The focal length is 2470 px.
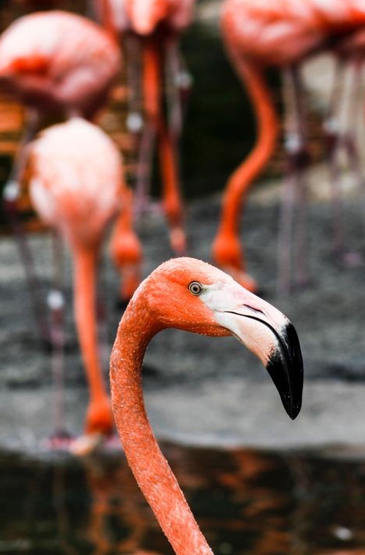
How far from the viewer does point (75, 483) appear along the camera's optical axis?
319 inches

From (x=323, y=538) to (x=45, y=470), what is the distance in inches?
57.1

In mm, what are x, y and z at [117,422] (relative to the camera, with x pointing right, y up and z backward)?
(-108, -240, -4088)

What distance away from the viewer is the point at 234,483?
8.03 meters

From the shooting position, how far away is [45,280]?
11929 millimetres

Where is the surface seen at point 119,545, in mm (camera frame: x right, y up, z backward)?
(-184, -782, -7213)

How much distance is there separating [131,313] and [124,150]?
12255mm

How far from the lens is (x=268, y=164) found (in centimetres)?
1573

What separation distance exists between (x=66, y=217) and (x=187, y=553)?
484 cm

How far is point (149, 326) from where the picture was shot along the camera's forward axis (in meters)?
3.93

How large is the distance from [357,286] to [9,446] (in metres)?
2.94

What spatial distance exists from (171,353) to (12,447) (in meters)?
1.58

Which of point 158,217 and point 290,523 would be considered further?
point 158,217

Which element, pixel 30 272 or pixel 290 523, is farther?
pixel 30 272

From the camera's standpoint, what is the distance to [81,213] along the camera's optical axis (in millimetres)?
8689

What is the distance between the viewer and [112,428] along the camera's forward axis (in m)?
8.60

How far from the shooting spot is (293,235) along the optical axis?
41.2 ft

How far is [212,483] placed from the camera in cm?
803

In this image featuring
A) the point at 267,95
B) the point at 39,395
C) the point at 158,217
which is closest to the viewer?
the point at 39,395

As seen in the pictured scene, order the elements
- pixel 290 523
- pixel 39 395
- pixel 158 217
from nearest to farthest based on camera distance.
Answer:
pixel 290 523 → pixel 39 395 → pixel 158 217

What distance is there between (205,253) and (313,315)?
188 centimetres

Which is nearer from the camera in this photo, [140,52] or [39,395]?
[39,395]

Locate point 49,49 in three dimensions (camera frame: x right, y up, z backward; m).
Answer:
(-0.55, 0.94, -10.22)
